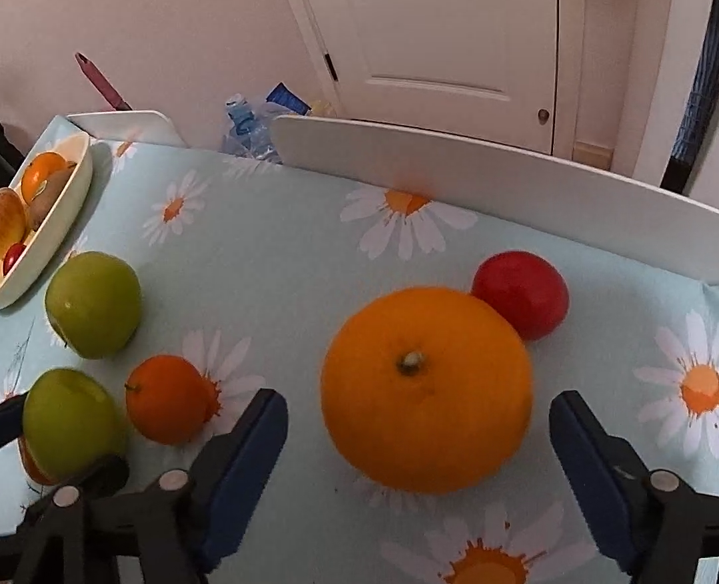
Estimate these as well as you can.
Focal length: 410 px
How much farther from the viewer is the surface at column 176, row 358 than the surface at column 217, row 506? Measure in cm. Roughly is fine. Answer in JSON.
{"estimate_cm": 8}
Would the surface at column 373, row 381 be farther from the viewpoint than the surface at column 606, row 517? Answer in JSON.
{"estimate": true}
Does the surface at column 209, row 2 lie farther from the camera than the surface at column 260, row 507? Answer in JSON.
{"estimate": true}
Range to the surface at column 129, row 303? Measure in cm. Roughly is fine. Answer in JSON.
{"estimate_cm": 18}
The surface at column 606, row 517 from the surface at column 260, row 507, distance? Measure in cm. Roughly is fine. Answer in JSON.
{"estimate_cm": 12}
